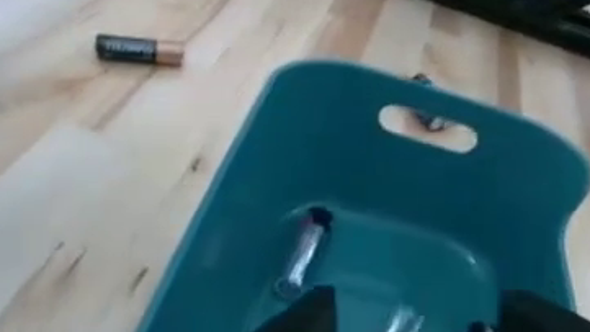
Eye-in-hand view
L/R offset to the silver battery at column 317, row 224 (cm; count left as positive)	3.6
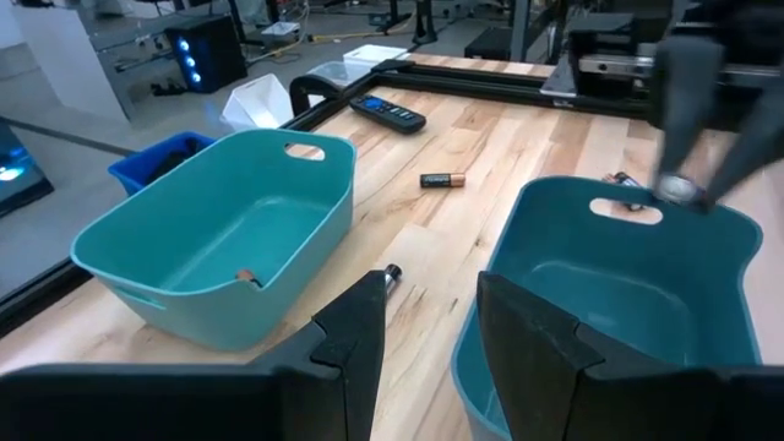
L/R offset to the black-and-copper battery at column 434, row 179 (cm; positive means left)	-3.1
